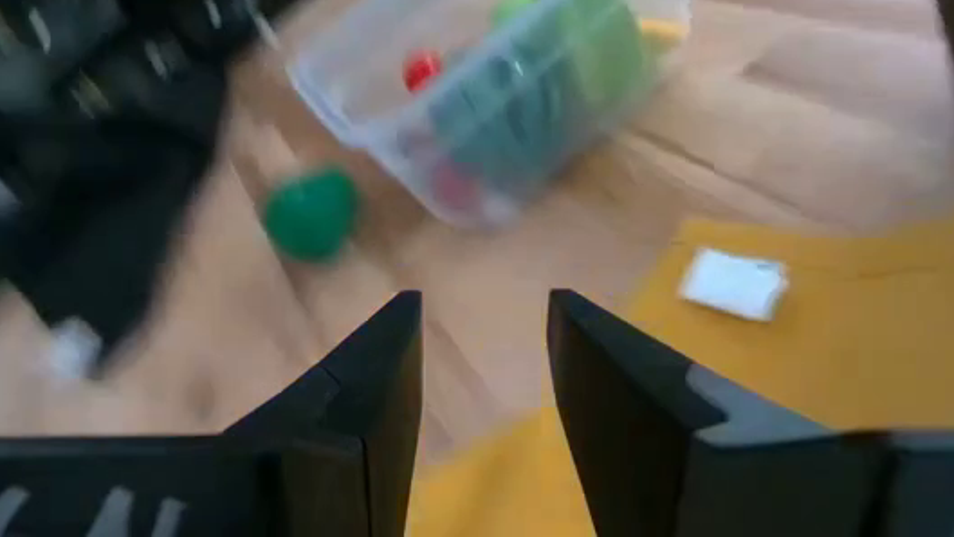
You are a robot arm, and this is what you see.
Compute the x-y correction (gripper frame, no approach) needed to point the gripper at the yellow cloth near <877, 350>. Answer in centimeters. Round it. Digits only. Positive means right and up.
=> (11, -4)
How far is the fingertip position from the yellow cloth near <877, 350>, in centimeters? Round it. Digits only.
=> 12
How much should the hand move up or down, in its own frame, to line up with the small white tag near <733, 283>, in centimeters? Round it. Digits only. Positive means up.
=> -3
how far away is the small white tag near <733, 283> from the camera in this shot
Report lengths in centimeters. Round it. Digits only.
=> 18
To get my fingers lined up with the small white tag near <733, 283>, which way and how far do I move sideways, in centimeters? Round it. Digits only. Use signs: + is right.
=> 8
